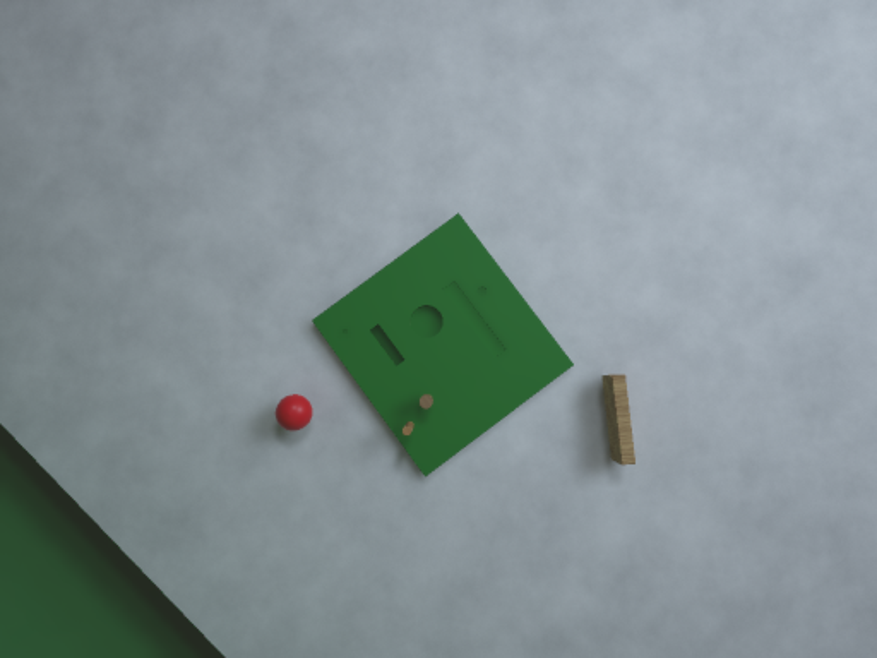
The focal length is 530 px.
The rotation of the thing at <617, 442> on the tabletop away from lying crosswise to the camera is 85°.
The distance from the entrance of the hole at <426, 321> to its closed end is 8 mm.
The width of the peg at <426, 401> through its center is 14 mm.
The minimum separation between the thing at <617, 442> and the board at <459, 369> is 36 mm.
